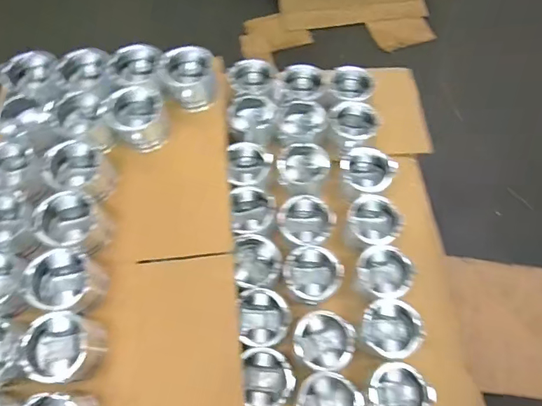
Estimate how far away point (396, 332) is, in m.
0.693
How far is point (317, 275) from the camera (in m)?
0.723
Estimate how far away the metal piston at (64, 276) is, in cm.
66.3
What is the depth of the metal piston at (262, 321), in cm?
73.2
